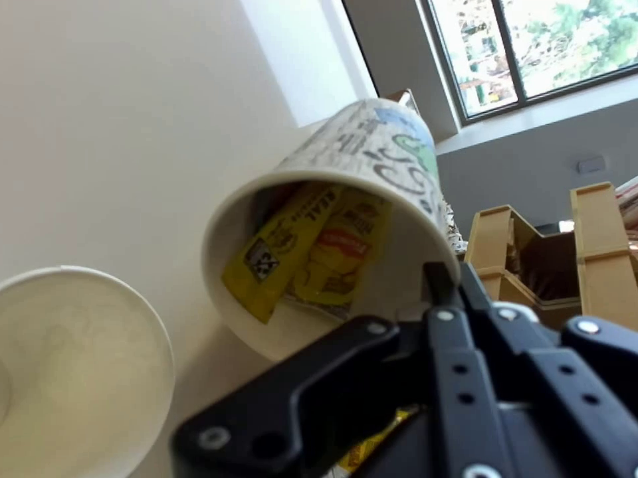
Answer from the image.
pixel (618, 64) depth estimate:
2399 mm.
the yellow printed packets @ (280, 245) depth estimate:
183 mm.
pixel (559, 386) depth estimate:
88 mm.
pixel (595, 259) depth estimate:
476 mm.
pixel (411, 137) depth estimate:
189 mm.
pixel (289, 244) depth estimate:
184 mm.
